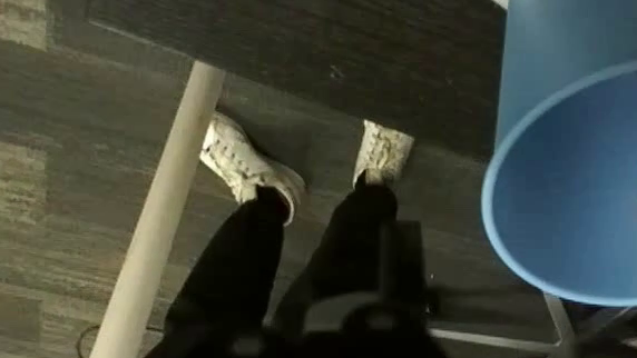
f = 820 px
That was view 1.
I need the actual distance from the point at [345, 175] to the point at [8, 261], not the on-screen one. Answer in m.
0.92 metres
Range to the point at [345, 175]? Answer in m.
1.69 metres
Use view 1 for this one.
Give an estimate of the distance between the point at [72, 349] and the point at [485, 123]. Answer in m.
2.09 metres
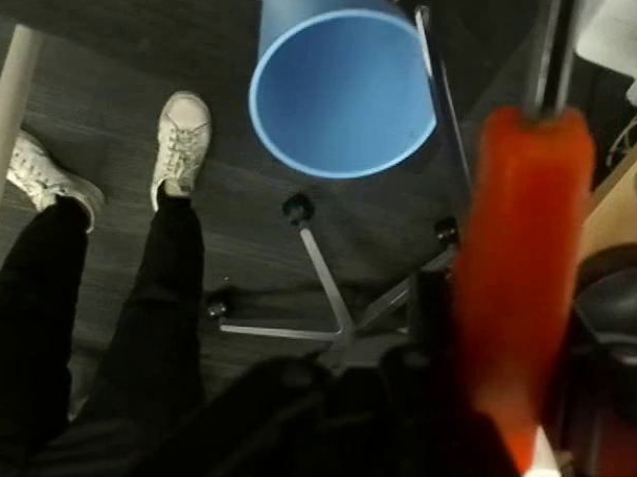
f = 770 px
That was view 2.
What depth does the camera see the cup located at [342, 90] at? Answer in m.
0.42 metres
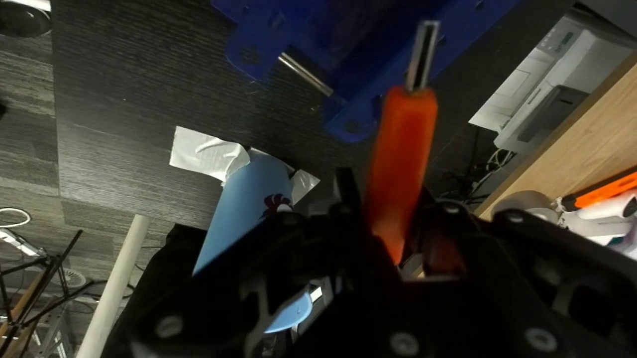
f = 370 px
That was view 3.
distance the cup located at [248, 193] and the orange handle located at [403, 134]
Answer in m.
0.22 metres
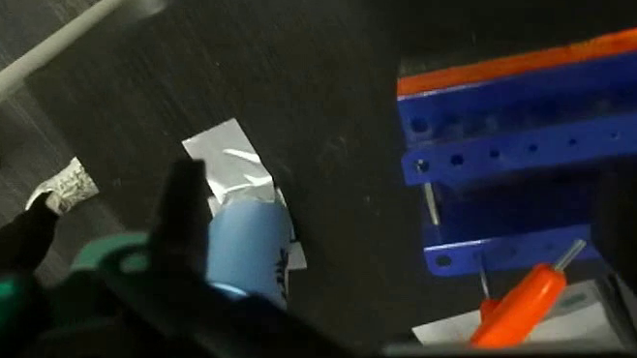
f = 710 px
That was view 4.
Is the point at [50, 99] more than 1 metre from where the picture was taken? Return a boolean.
False
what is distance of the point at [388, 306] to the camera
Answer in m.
0.61 metres
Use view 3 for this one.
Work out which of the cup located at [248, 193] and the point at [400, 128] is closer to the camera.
The point at [400, 128]
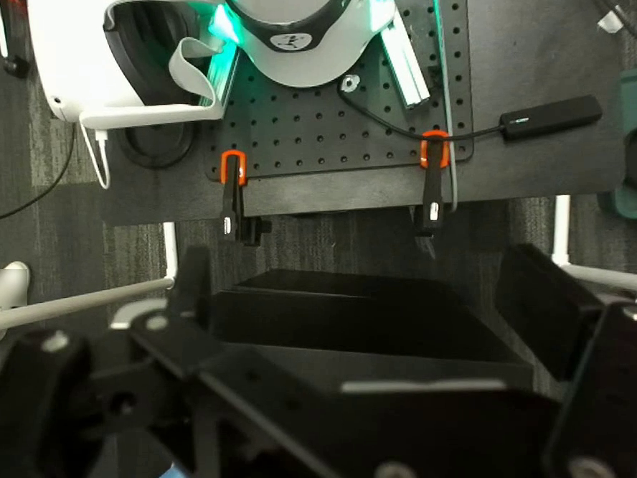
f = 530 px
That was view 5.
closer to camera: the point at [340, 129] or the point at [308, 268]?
The point at [340, 129]
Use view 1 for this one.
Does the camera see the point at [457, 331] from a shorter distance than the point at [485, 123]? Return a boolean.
False
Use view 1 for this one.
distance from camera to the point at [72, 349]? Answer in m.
2.31 metres
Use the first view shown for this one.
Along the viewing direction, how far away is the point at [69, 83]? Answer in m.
1.68 metres
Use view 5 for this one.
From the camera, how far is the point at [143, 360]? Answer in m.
0.11 metres
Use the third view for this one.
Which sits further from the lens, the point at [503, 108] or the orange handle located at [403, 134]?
The point at [503, 108]
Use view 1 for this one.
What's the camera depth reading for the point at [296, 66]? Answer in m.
0.42 metres
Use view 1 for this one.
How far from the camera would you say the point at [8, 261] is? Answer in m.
2.09 metres
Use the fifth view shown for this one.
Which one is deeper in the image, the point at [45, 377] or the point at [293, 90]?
The point at [293, 90]
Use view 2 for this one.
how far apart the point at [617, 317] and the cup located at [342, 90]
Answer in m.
0.72 metres
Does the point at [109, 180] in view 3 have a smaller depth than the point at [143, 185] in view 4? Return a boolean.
True
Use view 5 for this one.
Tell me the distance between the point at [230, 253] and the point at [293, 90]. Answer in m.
1.10 metres
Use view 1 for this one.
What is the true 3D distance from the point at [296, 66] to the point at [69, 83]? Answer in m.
1.34 metres
